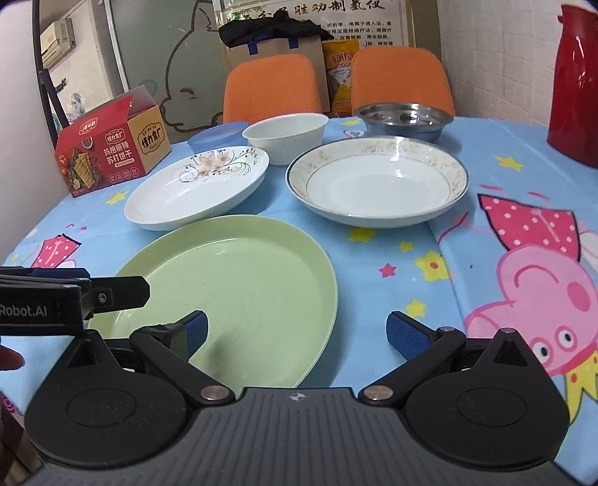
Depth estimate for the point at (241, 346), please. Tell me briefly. 6.2 in.
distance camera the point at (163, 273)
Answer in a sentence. I'd say 8.6 in.
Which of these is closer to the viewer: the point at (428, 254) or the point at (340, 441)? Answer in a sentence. The nearer one is the point at (340, 441).
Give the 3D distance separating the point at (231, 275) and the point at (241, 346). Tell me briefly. ~2.5 in
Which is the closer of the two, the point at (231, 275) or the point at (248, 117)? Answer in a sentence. I'd say the point at (231, 275).
